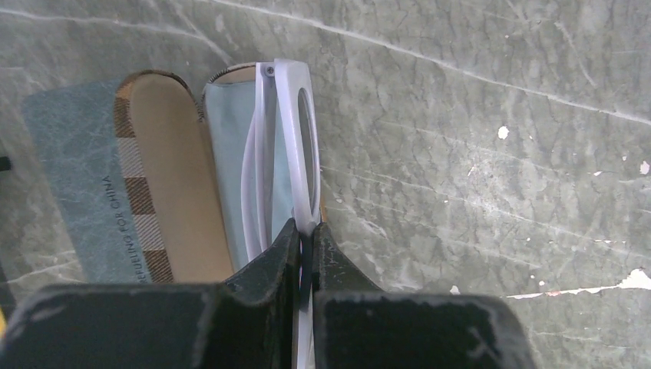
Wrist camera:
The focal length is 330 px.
Question: Of the surface at (219, 30) and the surface at (147, 109), which lies nearer to the camera?
Answer: The surface at (147, 109), it seems.

Question: For my depth test, please say which of the surface at (447, 271) and the surface at (103, 187) is the farther object.
Answer: The surface at (447, 271) is farther.

Question: Has the surface at (590, 64) got more than 20 inches of space between it and the camera?
Answer: no

Question: Estimate how far from the lens the surface at (591, 281) is.
Answer: I'd estimate 9.0 inches.

Question: Estimate depth: the surface at (196, 217).
Answer: Its depth is about 6.7 inches.

Question: Say how far the surface at (219, 30) is from the surface at (103, 187).
Answer: It comes to 4.4 inches.

